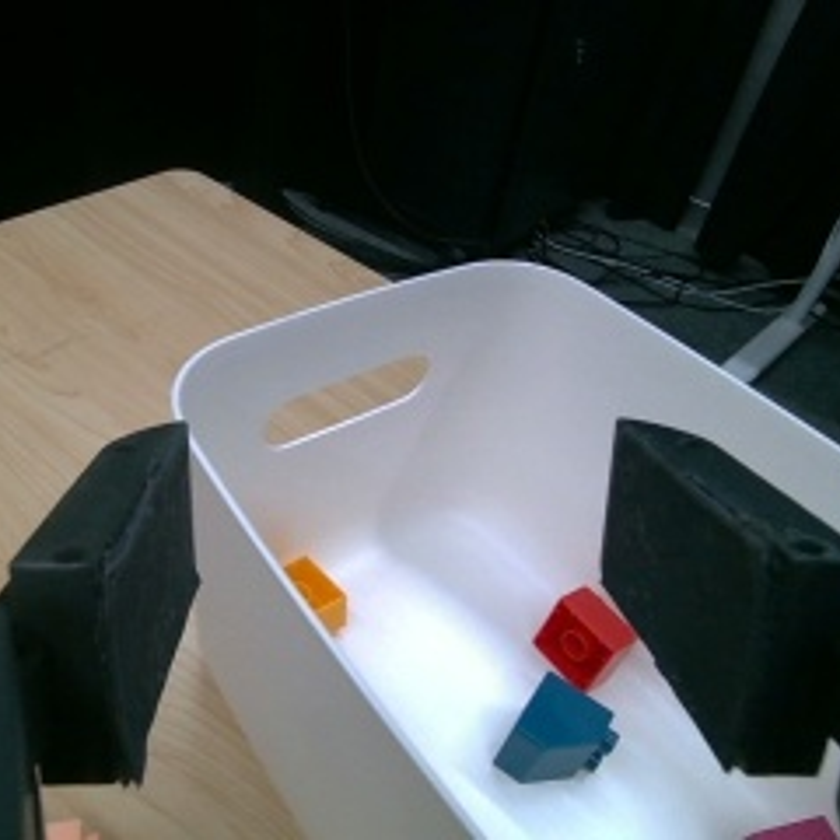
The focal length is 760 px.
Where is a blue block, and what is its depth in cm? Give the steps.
Pixel: (565, 740)
Edges: (534, 779), (588, 697)
Size in the image = √((588 − 534)² + (779 − 697)²) = 98 px
Physical size ≈ 3.8 cm
Distance from the camera = focal length × physical size / size in the image = 760 × 3.8 / 98 = 29.5 cm
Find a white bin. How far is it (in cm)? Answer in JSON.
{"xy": [439, 498], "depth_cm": 37.7}
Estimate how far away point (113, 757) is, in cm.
7.0
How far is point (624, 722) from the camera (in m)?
0.319
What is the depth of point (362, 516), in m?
0.362
